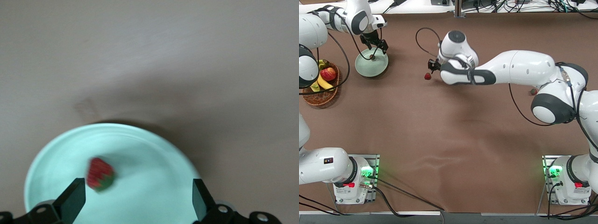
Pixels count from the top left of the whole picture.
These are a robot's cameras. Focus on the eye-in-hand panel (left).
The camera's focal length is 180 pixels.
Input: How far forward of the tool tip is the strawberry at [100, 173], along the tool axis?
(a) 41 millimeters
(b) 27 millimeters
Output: b
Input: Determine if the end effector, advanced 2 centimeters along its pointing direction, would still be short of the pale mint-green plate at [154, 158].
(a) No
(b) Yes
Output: b
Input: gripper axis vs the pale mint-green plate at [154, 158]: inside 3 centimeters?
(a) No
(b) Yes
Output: b
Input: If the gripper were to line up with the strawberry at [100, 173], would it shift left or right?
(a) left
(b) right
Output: a
